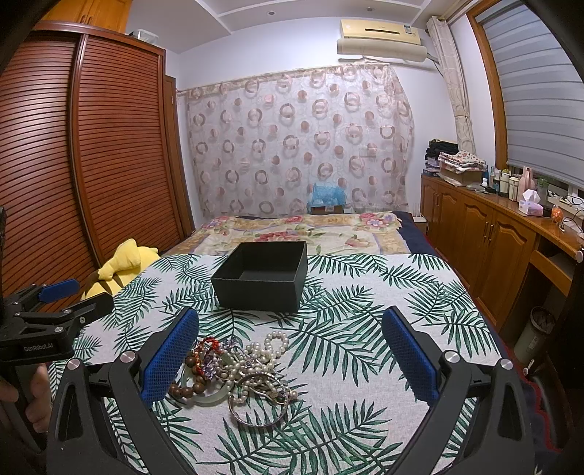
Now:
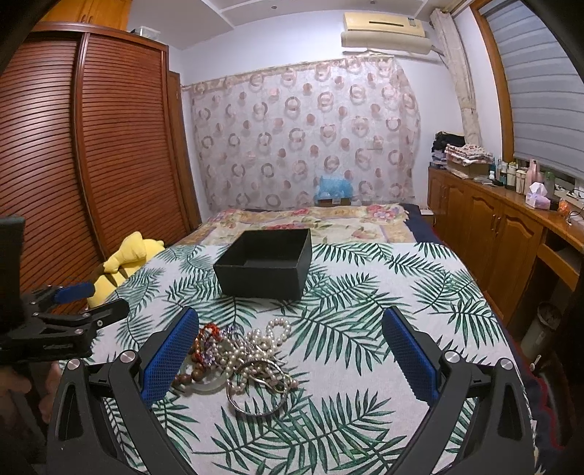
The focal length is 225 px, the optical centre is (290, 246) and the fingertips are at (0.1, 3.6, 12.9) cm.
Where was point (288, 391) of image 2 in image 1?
[288, 402]
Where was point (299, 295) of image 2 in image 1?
[296, 307]
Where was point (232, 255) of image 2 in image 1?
[229, 267]
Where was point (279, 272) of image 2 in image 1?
[276, 286]
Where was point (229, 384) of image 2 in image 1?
[230, 397]
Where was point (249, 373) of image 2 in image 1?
[250, 386]
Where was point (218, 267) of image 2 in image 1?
[215, 280]
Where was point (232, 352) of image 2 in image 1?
[232, 365]
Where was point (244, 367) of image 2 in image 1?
[244, 380]
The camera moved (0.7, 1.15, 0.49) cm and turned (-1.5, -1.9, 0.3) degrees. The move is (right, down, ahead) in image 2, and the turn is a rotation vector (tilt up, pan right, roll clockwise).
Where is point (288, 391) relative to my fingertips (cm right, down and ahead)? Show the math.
Match in image 1: (288, 402)
Lens distortion: too large to triangulate
Depth ≈ 17.9 cm
Right of the camera ≈ -0.2 cm
Down from the camera ≈ 13.5 cm
From the fingertips = (right, down, depth) - fingertips = (-0.2, 13.5, 17.9) - (0.1, 3.6, 12.9) = (-0.3, 9.9, 5.0) cm
Is that point where the fingertips would close? no
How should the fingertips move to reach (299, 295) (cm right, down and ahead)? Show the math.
Match in image 1: (296, 307)
Lens distortion: small
With the camera's turn undone = (296, 307) rotated by (1.5, 1.9, -0.3) degrees = (304, 301)
Parallax in y = 301 - 295 = 6 px, too small to triangulate
Depth ≈ 30.9 cm
Right of the camera = (x - centre x) * depth / focal length = (299 - 290) * 30.9 / 225 = 1.2 cm
Down from the camera = (y - centre y) * depth / focal length = (295 - 246) * 30.9 / 225 = 6.7 cm
From the fingertips = (right, down, depth) - fingertips = (1.2, 6.7, 30.9) - (0.1, 3.6, 12.9) = (1.1, 3.1, 18.0) cm
Is that point where the fingertips would close? no
